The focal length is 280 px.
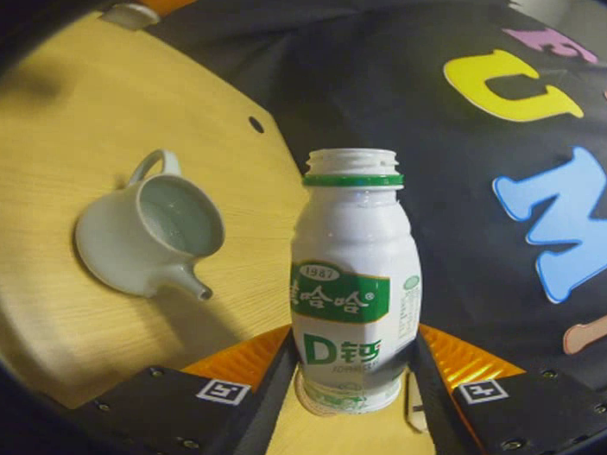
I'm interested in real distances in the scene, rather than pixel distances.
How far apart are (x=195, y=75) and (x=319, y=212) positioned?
0.445 meters

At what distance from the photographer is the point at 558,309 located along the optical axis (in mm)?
364

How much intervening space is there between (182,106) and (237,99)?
20.5cm

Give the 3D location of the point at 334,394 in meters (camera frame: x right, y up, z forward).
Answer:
(0.012, -0.088, 0.111)

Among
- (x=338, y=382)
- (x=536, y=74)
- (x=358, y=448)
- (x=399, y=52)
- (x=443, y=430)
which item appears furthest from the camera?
(x=399, y=52)

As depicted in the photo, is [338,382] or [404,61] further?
[404,61]

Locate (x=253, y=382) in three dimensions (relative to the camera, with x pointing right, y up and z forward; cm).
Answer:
(-2.0, -6.0, 8.5)

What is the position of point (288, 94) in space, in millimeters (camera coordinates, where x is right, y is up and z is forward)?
(-46, 366, 622)

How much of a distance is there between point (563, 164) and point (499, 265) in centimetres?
27.4

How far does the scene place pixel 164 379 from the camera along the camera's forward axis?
0.074m

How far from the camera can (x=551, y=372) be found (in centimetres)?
5.6

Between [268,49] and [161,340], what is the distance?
2.411 ft

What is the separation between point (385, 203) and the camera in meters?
0.100

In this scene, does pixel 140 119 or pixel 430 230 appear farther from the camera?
pixel 430 230

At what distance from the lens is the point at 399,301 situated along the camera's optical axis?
3.93 inches

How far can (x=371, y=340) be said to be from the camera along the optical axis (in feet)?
0.326

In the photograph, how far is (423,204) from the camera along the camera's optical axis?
504 mm

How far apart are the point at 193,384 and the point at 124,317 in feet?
0.273

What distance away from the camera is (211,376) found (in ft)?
0.285

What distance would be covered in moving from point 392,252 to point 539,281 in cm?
51.2

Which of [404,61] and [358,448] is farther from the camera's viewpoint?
[404,61]

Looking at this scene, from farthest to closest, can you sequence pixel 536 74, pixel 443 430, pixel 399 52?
1. pixel 399 52
2. pixel 536 74
3. pixel 443 430

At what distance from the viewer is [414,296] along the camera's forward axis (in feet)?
0.348
